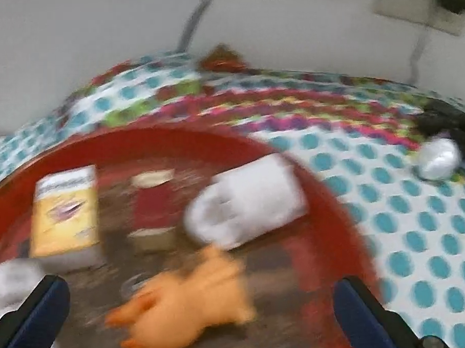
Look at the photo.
[INFO] the carton distance from lens (cm): 23.0
[INFO] the bench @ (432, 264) distance from lens (cm): 21.5
[INFO] the mug distance from lens (cm): 21.9
[INFO] the toy duck distance from lens (cm): 17.0
[INFO] the round tray distance from lens (cm): 22.8
[INFO] the small jar distance from lens (cm): 23.6
